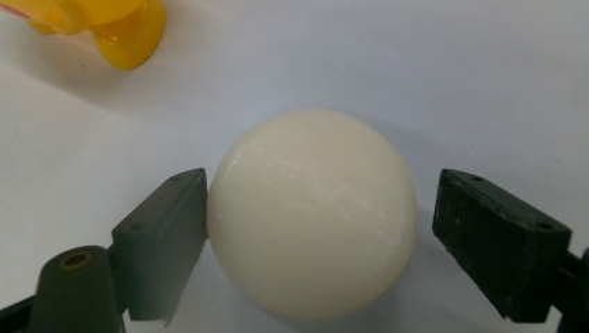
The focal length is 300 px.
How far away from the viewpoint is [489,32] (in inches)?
5.63

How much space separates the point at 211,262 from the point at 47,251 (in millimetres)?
75

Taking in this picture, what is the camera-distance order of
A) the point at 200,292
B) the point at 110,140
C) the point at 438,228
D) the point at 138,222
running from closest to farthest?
1. the point at 138,222
2. the point at 438,228
3. the point at 200,292
4. the point at 110,140

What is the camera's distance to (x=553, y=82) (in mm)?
131

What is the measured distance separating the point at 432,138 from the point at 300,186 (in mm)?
81

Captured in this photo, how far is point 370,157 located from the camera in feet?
0.28

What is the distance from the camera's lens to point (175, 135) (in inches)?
5.66

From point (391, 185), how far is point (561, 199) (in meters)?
0.08

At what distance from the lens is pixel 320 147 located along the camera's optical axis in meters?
0.08

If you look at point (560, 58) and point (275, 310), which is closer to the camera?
point (275, 310)

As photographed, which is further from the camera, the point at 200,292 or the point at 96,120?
the point at 96,120

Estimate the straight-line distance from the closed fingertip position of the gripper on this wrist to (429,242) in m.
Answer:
0.05

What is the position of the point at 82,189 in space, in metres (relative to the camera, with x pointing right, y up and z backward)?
(-0.099, -0.011, -0.140)

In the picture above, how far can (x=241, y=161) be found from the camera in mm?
81

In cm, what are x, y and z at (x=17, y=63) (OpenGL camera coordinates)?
(-15.7, 5.9, -17.0)

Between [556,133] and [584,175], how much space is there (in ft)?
0.06

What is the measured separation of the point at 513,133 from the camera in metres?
0.13

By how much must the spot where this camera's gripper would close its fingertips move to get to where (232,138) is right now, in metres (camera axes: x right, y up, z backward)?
(-0.037, 0.020, -0.028)

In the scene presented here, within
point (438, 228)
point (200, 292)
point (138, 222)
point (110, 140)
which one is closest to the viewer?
point (138, 222)

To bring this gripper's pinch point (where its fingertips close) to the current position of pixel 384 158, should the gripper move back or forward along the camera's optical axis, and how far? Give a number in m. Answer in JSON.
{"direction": "back", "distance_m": 0.020}

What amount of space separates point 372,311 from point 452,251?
0.137 ft

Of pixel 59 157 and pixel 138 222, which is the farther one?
pixel 59 157

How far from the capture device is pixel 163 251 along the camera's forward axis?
6.4 centimetres

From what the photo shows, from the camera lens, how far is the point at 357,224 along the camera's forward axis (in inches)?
3.01

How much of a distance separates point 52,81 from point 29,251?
0.299 ft

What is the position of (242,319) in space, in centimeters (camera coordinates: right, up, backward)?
(-2.0, -5.9, -11.4)

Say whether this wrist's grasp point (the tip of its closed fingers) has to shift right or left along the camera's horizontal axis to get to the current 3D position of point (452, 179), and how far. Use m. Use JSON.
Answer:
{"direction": "right", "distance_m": 0.036}
